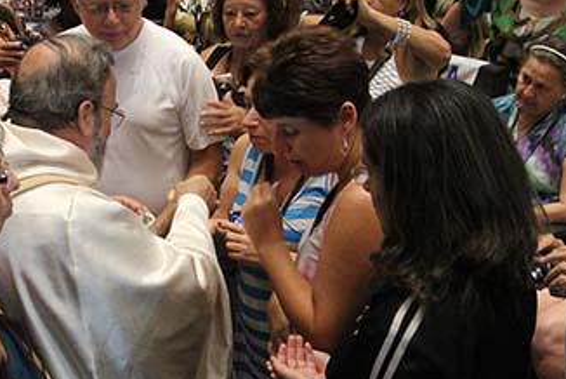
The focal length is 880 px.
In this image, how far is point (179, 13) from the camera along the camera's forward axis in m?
4.17

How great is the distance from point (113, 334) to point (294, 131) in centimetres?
61

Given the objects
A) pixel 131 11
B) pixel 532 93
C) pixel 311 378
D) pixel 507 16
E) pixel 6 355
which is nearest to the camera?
pixel 6 355

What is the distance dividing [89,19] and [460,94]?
1527mm

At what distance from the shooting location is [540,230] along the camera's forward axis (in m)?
1.57

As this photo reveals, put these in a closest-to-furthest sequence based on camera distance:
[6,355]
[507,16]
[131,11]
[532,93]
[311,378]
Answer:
[6,355] → [311,378] → [131,11] → [532,93] → [507,16]

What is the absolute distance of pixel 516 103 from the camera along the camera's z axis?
3329 millimetres

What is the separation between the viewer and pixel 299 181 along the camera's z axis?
2.25 metres

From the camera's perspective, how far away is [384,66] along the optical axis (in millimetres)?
3219

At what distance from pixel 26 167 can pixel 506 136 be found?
2.76 feet

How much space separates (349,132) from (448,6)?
3383mm

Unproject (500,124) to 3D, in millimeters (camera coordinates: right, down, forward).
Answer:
(343, -102, 1484)

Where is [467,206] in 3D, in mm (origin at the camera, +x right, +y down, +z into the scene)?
(281, 27, 1419)

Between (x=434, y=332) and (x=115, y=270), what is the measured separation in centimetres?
55

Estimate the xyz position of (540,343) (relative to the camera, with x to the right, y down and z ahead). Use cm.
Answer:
(79, 48, 287)

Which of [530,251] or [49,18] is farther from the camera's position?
[49,18]

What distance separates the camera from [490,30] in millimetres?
4031

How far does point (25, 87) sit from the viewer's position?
5.69 feet

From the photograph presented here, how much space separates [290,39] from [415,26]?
4.51ft

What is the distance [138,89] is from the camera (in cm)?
264

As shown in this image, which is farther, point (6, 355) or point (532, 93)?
point (532, 93)

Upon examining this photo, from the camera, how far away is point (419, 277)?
4.54ft
